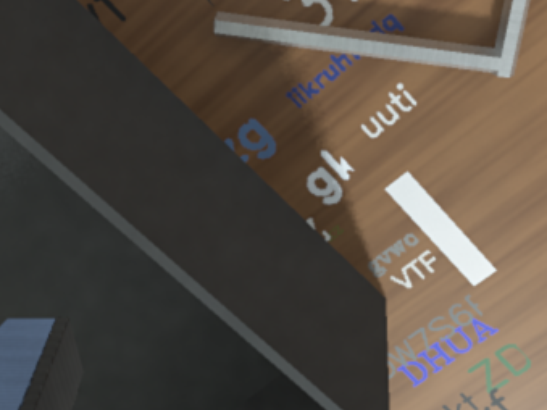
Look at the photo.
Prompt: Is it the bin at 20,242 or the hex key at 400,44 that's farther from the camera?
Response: Looks like the bin.

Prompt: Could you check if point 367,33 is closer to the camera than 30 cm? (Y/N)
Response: Y

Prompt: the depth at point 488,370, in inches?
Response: Maybe 9.8 in.

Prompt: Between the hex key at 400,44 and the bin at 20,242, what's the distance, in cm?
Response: Around 12.3 cm.

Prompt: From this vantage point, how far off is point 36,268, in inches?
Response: About 9.7 in.

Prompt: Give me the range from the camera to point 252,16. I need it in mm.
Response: It's 207 mm away.

